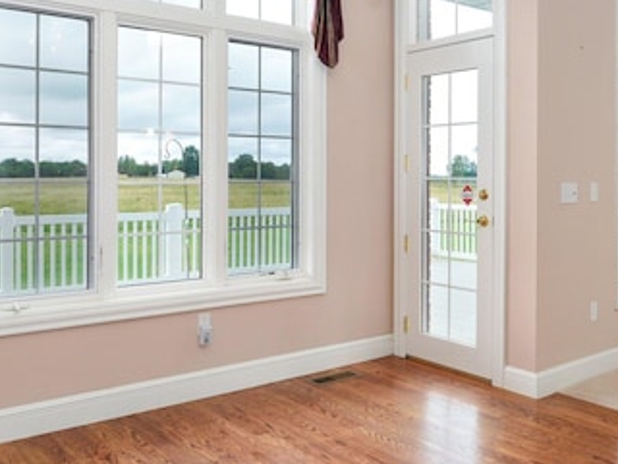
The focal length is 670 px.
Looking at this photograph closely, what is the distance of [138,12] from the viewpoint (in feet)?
11.3

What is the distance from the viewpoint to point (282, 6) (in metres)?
4.06

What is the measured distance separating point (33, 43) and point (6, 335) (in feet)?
4.61

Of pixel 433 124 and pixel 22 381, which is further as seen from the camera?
pixel 433 124

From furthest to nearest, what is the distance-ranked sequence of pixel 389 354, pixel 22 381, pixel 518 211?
pixel 389 354 → pixel 518 211 → pixel 22 381

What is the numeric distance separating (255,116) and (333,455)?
199 cm

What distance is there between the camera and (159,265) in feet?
12.3

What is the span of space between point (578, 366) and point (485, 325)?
0.60m

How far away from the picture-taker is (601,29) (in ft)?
13.6

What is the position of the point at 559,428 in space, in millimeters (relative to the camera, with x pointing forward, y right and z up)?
(3405, 1237, -961)

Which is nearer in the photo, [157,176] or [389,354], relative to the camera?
[157,176]

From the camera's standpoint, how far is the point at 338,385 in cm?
403

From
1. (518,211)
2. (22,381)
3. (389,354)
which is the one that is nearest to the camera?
(22,381)

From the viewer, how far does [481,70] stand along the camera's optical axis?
158 inches

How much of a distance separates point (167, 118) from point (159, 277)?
0.88 metres

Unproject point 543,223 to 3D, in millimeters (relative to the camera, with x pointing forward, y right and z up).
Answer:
(3846, 1344, 56)

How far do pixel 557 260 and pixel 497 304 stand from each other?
17.1 inches

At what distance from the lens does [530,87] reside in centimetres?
377

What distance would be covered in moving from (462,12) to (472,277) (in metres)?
1.69

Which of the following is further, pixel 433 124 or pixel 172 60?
pixel 433 124

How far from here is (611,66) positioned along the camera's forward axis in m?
4.23

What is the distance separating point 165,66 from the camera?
12.0ft

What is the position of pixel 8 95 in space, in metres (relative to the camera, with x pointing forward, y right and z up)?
(3.16, -1.44, 0.66)
